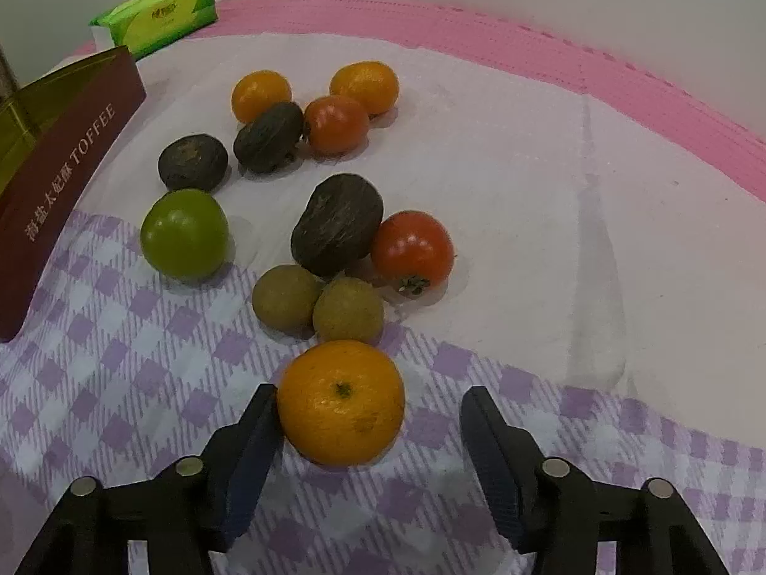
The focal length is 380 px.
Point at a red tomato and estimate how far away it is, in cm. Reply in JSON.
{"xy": [411, 249], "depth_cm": 12.7}
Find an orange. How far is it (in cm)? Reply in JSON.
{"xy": [340, 402], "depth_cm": 9.8}
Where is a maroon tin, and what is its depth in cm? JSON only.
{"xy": [61, 184], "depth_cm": 16.4}
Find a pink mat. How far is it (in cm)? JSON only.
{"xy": [493, 36], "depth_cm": 29.7}
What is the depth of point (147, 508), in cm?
6.0
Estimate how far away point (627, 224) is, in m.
0.17
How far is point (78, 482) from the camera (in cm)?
6.0
